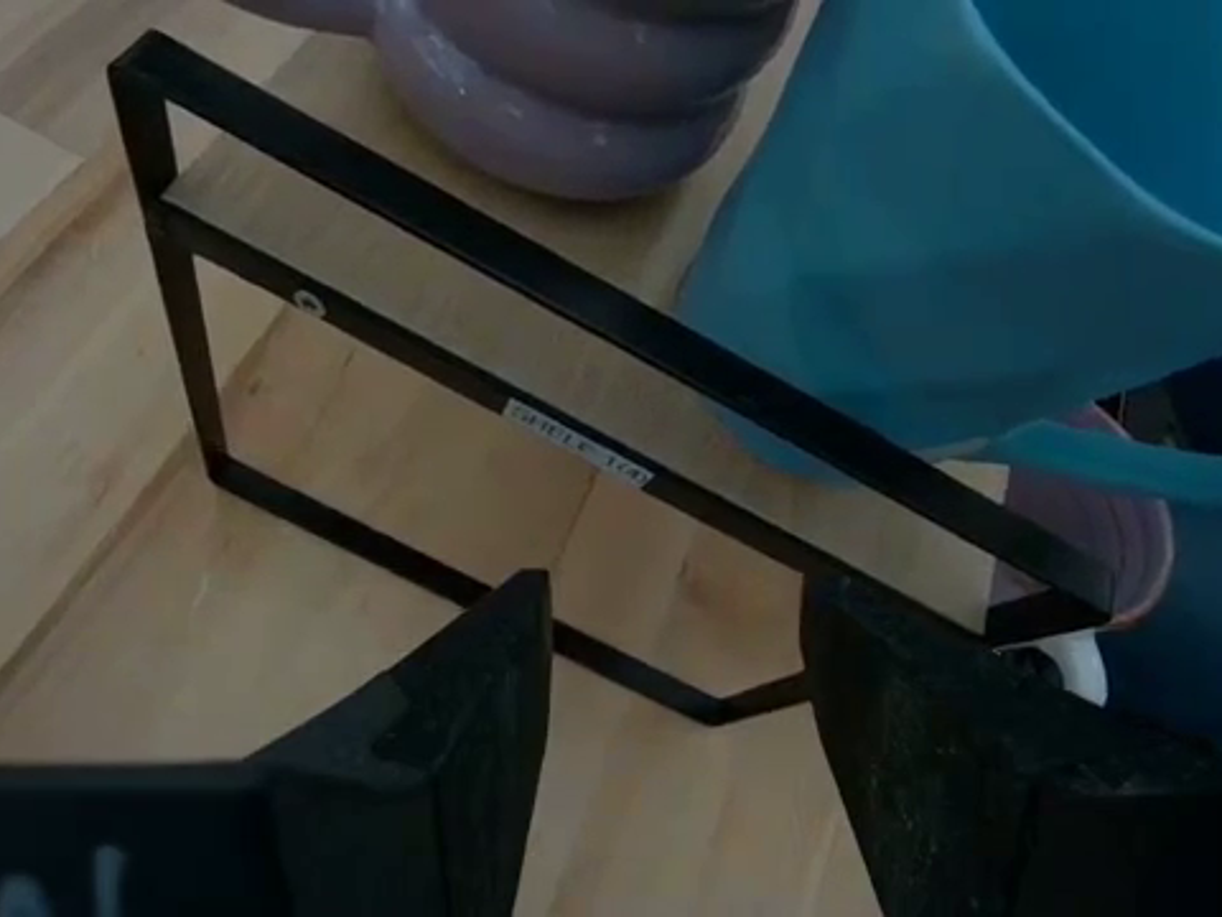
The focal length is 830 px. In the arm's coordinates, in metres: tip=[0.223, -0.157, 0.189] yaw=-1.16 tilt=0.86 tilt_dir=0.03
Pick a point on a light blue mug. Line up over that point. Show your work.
Light blue mug: at (1065, 207)
Spot straight below the gripper: (412, 753)
Error right in the picture ≈ 0.030 m
Error up in the picture ≈ 0.042 m
Picture right, in the arm's axes = (cos(yaw), sin(yaw)) = (cos(-1.16), sin(-1.16)) = (0.399, -0.917)
Picture up, in the arm's axes = (-sin(yaw), cos(yaw)) = (0.917, 0.399)
Move = error right · picture right + error up · picture up = 0.030 · (0.399, -0.917) + 0.042 · (0.917, 0.399) = (0.050, -0.011) m
Goal = tip + move = (0.223, -0.157) + (0.050, -0.011) = (0.273, -0.168) m
Length of the move = √(0.050² + (-0.011)²) = 0.051 m
Lined up to begin with (within 0.02 m)? 0.051 ≥ 0.02, so no
